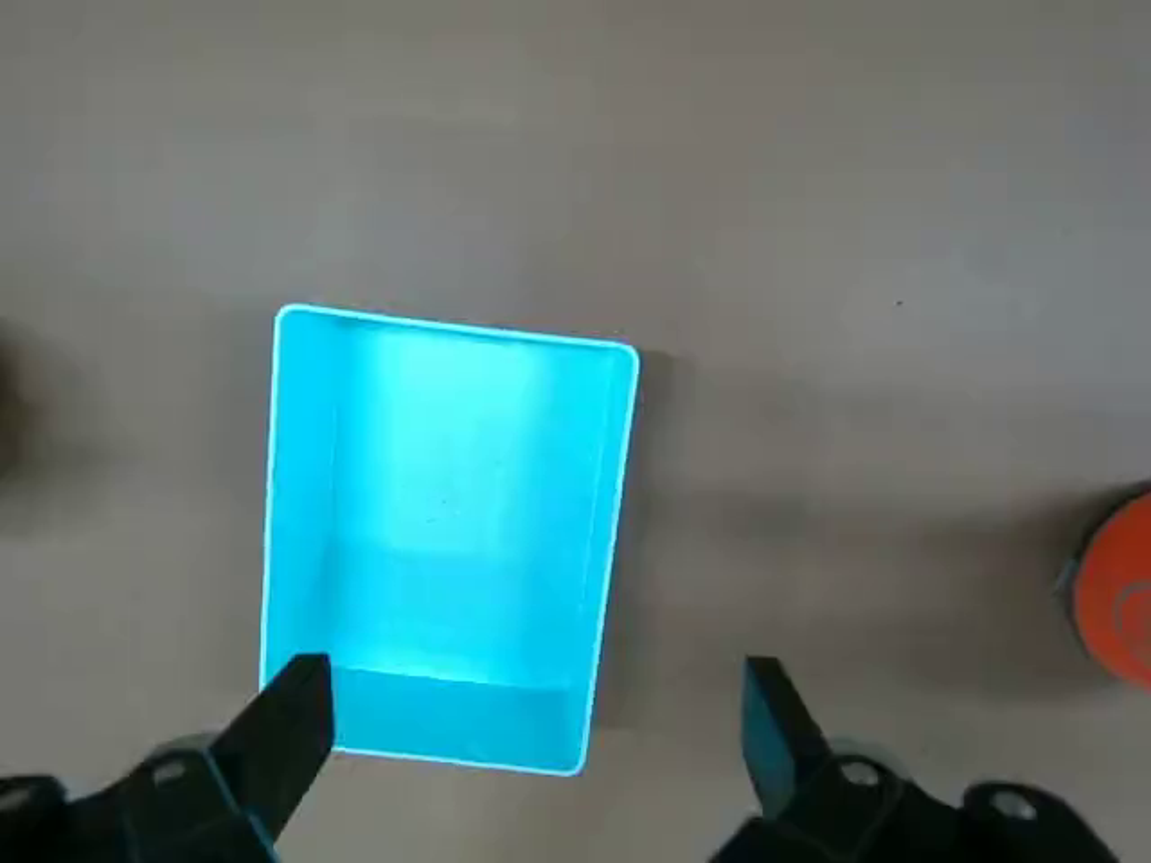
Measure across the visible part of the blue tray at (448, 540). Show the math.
True size ≈ 33.1 cm
Opposite edges: (409, 757), (460, 327)
Size in the image = √((460 - 409)² + (757 - 327)²) = 433 px
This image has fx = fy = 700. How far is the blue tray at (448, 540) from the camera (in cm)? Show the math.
Depth = focal length · true size / size in the image = 700 · 33.1 / 433 = 53.5 cm
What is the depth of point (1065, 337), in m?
0.562
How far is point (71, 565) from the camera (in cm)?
58.9
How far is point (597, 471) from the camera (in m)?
0.577
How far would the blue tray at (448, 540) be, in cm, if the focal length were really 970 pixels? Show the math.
Depth = focal length · true size / size in the image = 970 · 33.1 / 433 = 74.2 cm
